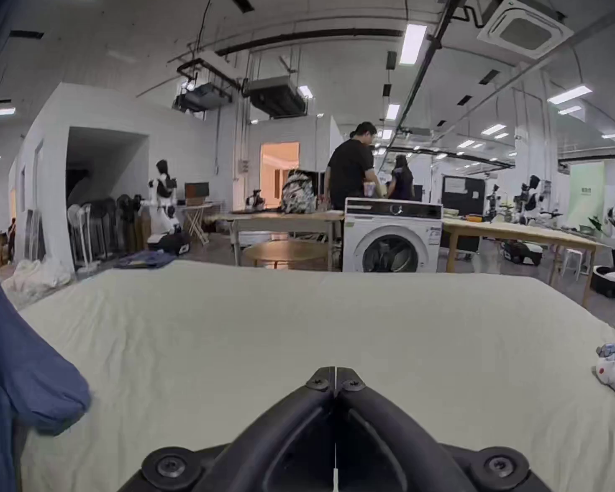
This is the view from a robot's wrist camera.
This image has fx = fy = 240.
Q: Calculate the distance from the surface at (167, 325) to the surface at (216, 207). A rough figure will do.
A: Approximately 231 inches.
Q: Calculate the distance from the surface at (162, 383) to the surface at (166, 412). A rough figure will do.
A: Approximately 3 inches.
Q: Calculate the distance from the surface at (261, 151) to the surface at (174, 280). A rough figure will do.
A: Approximately 247 inches.
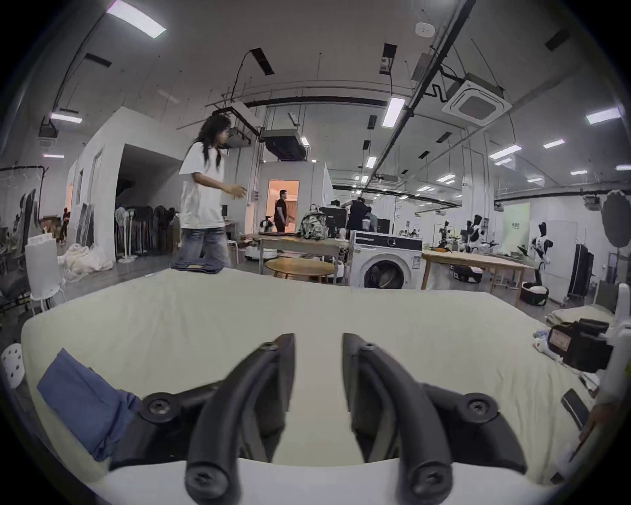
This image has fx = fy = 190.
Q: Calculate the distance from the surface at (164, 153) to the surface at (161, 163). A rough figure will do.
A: Approximately 29 inches.
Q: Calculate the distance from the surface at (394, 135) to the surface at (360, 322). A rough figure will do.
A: Approximately 221 inches.
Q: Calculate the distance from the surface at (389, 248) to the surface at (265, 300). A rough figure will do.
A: Approximately 42 inches.
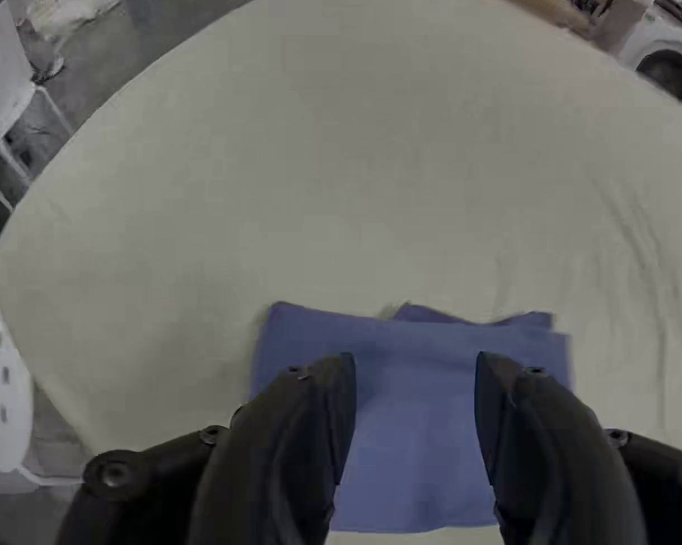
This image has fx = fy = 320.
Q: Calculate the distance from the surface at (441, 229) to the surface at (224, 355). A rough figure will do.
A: Approximately 8 inches.
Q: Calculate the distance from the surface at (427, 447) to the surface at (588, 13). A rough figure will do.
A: Approximately 77 inches.
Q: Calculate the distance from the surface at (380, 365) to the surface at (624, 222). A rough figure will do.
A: Approximately 14 inches.
